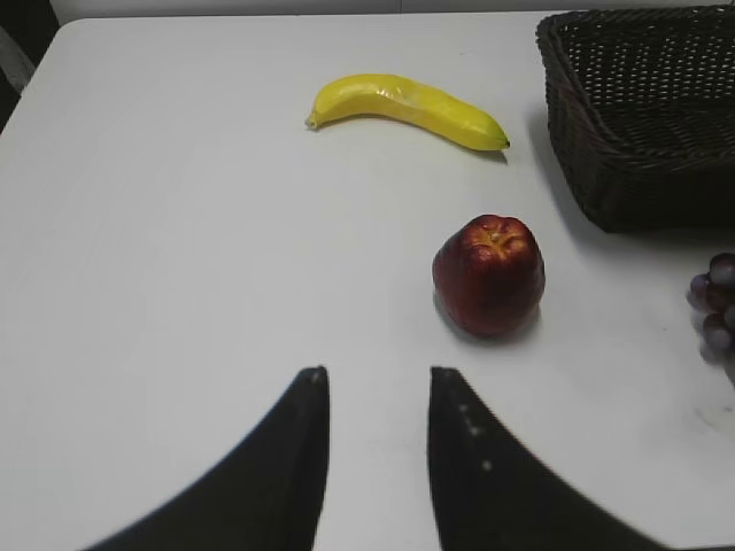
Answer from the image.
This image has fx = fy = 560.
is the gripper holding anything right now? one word No
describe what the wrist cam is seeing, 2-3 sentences A white tabletop holds a yellow banana, a dark red apple and a dark woven basket, with some purple grapes cut off at the right edge. Two dark gripper fingers come in from the bottom of the frame.
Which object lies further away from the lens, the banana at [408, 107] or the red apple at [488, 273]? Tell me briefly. The banana sits farther back.
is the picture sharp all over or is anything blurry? Most of the scene is reasonably clear, but the gripper fingers at the bottom are blurry.
